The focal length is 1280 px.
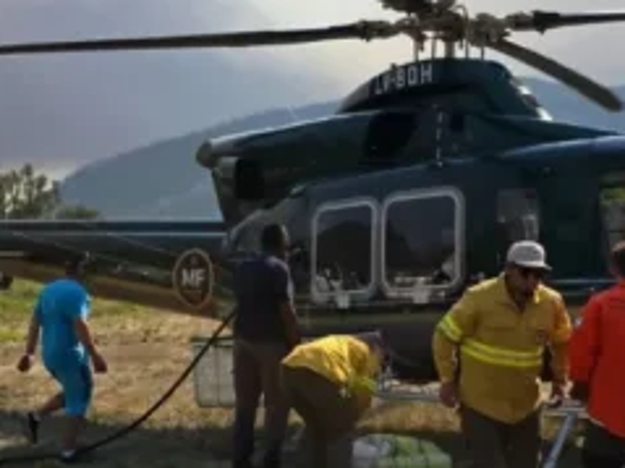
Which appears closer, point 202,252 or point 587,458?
point 587,458

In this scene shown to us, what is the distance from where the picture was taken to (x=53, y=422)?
1287 centimetres

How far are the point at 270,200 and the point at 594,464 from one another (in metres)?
5.88

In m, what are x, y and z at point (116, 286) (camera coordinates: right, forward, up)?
(-2.03, 13.60, -0.54)

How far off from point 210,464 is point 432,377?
2104mm

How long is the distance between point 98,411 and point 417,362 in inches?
164

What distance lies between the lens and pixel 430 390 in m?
11.0

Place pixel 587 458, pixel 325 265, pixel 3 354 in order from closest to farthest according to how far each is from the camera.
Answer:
pixel 587 458, pixel 325 265, pixel 3 354

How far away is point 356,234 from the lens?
10.8m

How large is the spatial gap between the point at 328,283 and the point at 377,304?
0.60 metres

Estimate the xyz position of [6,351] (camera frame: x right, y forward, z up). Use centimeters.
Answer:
(-487, 2106, -187)

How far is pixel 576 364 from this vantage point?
21.6 ft

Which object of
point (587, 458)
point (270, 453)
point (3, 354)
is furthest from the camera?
point (3, 354)

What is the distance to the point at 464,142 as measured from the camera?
34.4ft

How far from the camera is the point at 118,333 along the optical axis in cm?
2686

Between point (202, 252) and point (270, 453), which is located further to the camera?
point (202, 252)

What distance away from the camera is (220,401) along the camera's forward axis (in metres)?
10.8

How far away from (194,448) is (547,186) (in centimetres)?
377

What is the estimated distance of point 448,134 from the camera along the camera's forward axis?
10.6m

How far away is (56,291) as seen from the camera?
34.4 ft

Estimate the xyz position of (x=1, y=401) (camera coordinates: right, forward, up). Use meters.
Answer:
(-3.34, 14.25, -1.80)

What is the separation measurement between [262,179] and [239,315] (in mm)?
2808

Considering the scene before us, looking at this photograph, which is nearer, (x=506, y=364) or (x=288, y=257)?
(x=506, y=364)
